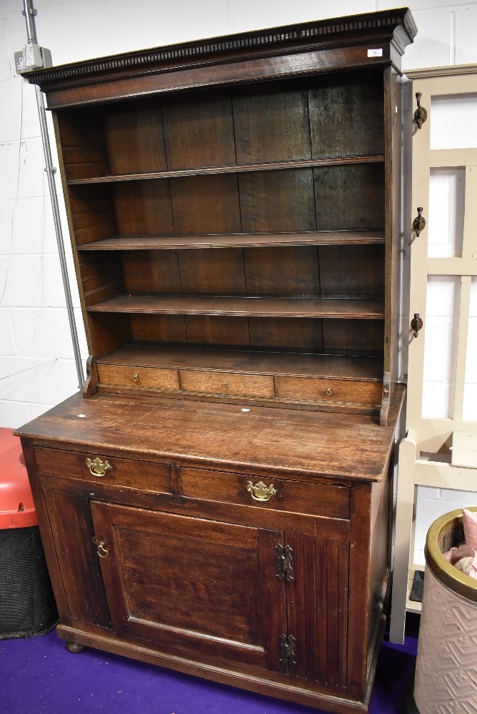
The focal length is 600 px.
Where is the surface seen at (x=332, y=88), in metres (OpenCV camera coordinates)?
(0.30, -0.86, 1.91)

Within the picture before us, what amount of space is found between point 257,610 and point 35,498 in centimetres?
86

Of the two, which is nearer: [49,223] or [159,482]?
[159,482]

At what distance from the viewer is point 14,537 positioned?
2268mm

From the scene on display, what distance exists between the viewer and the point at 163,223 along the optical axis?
2.26 meters

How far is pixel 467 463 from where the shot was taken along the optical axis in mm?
1957

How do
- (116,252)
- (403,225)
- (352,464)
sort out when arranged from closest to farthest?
(352,464) < (403,225) < (116,252)

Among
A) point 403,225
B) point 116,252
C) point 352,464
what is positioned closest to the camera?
point 352,464

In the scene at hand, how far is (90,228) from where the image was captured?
2195 millimetres

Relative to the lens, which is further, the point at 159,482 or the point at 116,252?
the point at 116,252

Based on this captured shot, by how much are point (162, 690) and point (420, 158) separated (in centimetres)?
197

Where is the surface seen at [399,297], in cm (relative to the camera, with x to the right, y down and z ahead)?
(56, -21, 207)

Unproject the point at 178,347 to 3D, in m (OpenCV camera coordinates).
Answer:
(-0.24, -0.04, 2.38)

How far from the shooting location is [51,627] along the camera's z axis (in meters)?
2.39

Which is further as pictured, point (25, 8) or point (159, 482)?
point (25, 8)

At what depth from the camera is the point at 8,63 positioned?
2420mm

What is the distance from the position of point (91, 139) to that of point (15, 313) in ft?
3.27

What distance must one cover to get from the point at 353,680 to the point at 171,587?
645 mm

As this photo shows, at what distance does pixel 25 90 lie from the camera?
2.43 m

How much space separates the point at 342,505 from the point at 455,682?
0.57 meters

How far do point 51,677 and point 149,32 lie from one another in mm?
2354

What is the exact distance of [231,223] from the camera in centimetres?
216

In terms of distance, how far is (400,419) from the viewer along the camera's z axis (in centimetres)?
221
